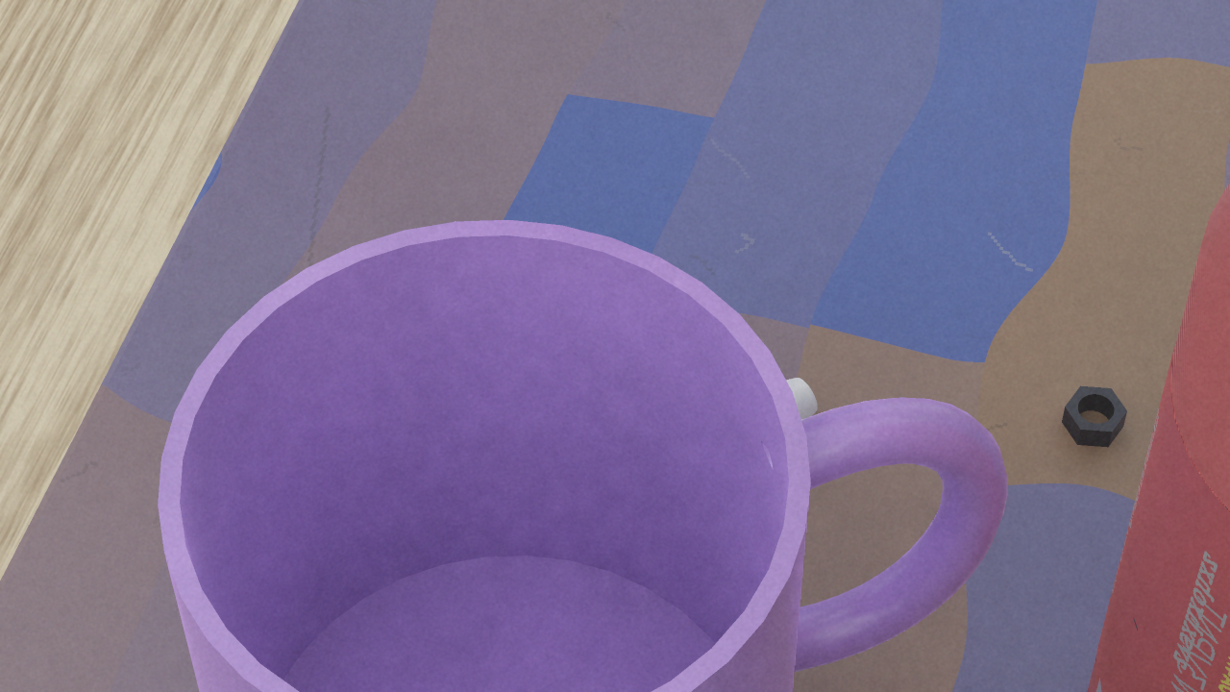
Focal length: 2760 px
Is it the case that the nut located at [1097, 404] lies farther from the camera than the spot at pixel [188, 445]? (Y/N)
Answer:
Y
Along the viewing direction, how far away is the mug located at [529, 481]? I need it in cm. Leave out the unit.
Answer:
46.0
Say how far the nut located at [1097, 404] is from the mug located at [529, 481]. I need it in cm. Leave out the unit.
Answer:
10.9
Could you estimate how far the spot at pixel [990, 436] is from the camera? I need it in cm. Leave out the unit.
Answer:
41.5
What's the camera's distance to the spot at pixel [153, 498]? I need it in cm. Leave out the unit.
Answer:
49.0
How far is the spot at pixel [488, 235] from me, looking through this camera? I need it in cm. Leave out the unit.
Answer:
40.8
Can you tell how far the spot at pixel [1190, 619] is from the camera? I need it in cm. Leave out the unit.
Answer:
37.2
